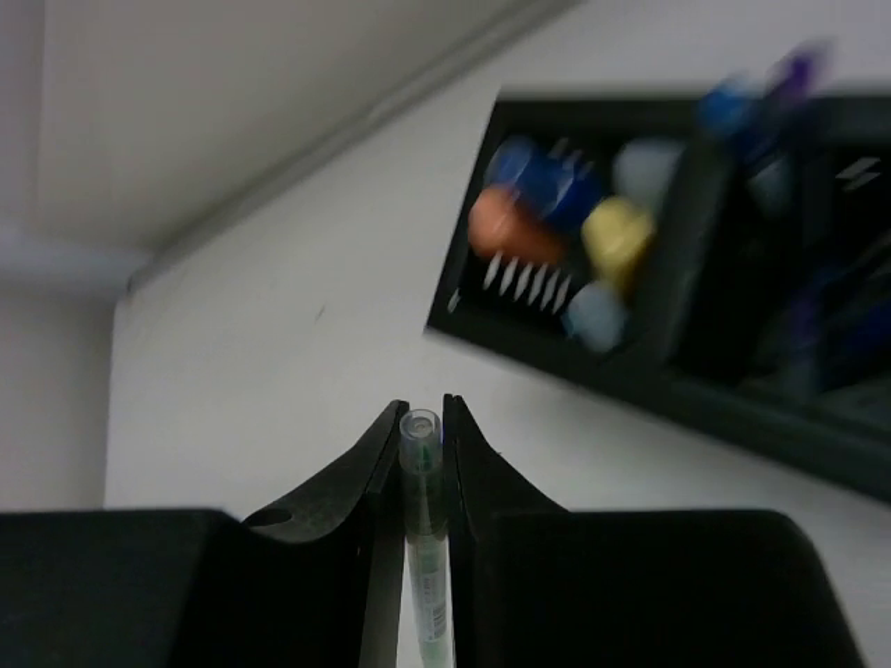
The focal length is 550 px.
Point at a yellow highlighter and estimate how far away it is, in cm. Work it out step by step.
Pixel: (617, 230)
Endpoints: (601, 276), (628, 202)
Span in the image = √((628 - 601)² + (276 - 202)²) = 79 px
Physical span ≈ 2.8 cm
Distance from the camera = focal length × physical span / span in the image = 550 × 2.8 / 79 = 19.5 cm
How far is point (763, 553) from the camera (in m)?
0.031
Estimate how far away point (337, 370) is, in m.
0.469
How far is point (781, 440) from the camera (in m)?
0.148
